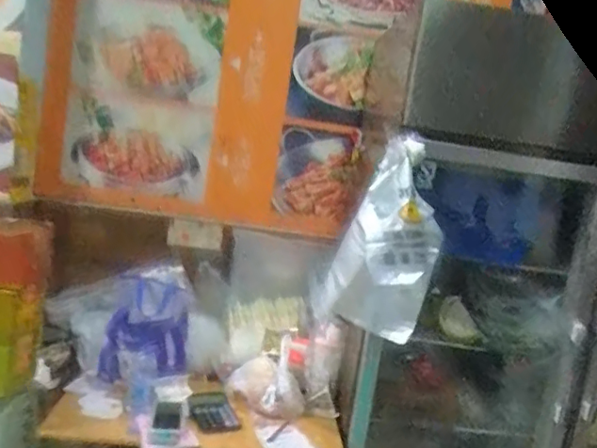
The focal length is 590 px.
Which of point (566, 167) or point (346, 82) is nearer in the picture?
point (566, 167)

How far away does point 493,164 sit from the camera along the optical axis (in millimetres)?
1503

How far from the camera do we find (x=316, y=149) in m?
2.035

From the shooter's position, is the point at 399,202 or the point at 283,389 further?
the point at 283,389

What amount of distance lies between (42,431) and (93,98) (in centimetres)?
110.6

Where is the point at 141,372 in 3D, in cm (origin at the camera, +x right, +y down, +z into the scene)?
(-42.5, 40.2, 160.6)

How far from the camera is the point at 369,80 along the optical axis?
6.529 ft

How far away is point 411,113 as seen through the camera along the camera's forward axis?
145.7cm

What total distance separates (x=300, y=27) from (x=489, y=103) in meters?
0.699

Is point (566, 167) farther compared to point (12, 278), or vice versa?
point (566, 167)

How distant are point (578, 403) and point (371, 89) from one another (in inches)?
45.09

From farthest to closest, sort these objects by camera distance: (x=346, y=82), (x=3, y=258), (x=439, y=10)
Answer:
(x=346, y=82)
(x=439, y=10)
(x=3, y=258)

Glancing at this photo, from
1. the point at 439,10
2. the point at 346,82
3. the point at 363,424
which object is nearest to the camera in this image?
the point at 439,10

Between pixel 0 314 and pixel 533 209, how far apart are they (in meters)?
1.339

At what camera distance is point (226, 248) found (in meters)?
2.055

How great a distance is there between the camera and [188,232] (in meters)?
2.072

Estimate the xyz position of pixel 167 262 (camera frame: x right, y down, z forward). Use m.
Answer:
(-0.452, 0.131, 2.035)

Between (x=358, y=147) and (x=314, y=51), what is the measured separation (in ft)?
1.214

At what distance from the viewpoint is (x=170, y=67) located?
2194mm

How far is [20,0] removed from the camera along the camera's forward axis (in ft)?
5.860

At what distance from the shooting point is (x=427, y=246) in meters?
1.408

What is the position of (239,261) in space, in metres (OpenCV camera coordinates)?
(-0.203, 0.128, 2.041)

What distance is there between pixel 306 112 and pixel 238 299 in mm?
679
